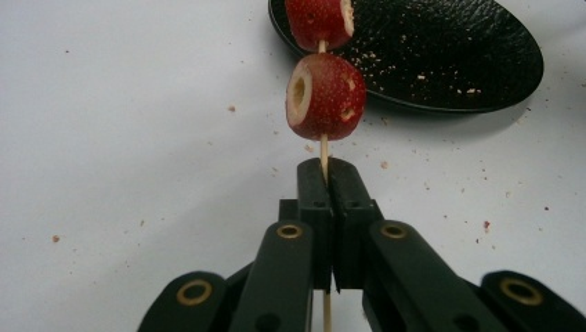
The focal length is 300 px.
Quick one: depth of the black round plate? Answer in centimetres.
Answer:
23 centimetres
